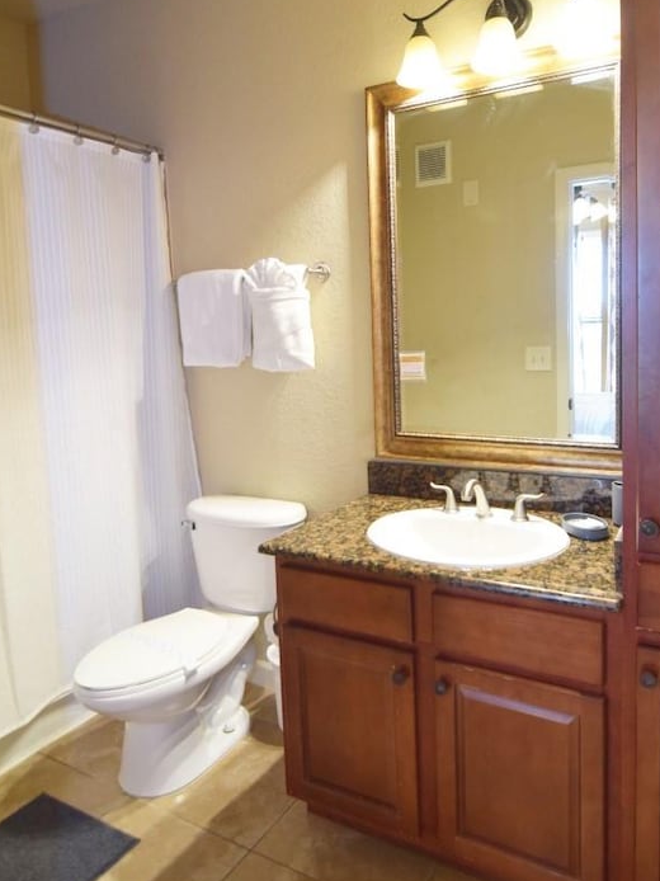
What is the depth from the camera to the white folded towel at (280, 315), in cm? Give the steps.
Edge pixels: (274, 258), (283, 372)
Real size across the line of sight ≈ 36.9 cm
Size in the image = √((283 - 274)² + (372 - 258)²) = 114 px
Focal length ≈ 620 px
Distance = focal length × real size / size in the image = 620 × 36.9 / 114 = 200.7 cm
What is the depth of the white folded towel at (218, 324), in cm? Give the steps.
Edge pixels: (213, 270), (213, 368)
Real size across the line of sight ≈ 33.4 cm
Size in the image = 368 - 270 = 98 px
Distance = focal length × real size / size in the image = 620 × 33.4 / 98 = 211.3 cm
